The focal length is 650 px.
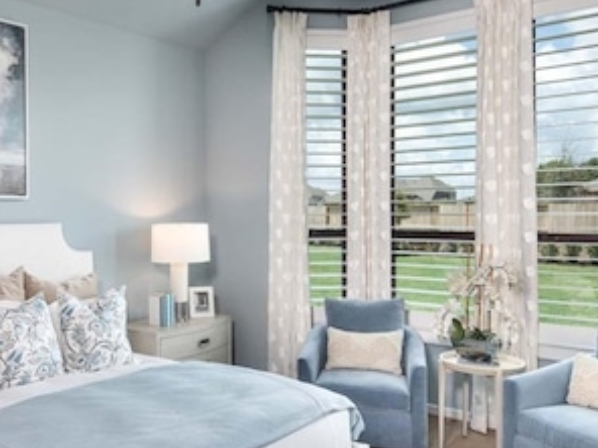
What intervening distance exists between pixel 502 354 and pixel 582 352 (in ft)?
1.48

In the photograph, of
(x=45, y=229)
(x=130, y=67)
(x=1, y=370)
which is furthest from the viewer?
(x=130, y=67)

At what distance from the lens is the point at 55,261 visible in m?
3.87

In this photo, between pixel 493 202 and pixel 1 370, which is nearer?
pixel 1 370

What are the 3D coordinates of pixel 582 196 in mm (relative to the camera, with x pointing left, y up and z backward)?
(-1673, 147, -4248)

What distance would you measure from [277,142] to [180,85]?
908 mm

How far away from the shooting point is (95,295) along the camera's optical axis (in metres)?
3.91

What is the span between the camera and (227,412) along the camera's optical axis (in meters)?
2.44

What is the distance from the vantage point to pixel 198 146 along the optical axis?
5237 mm

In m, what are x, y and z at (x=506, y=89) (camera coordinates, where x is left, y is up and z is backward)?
(-1.26, 0.83, -4.41)

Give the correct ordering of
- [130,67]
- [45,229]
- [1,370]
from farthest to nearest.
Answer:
[130,67] → [45,229] → [1,370]

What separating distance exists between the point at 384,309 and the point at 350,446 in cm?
163

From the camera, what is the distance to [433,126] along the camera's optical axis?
474cm

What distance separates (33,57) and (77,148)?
63 cm

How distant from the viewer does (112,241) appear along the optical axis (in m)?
4.45

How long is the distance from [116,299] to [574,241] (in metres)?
2.79

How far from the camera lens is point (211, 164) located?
5.26 m

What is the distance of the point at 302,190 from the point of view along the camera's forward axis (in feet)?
16.0

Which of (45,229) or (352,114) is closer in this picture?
(45,229)

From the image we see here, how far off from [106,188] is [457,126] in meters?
2.44

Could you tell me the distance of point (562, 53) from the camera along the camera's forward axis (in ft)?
14.2

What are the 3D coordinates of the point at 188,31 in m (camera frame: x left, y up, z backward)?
(0.85, 1.45, -4.95)
